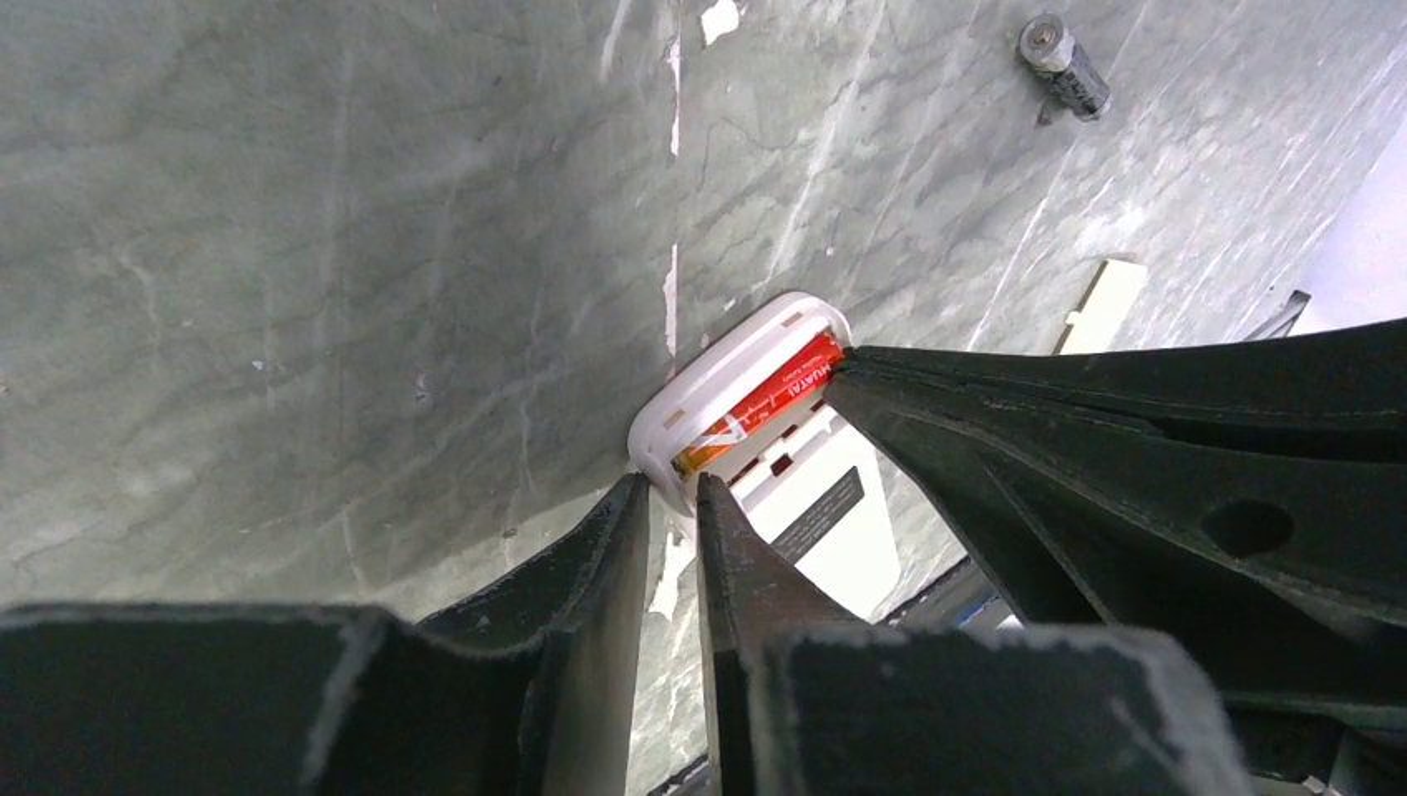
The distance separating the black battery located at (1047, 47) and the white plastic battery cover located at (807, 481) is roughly 11.2 centimetres.
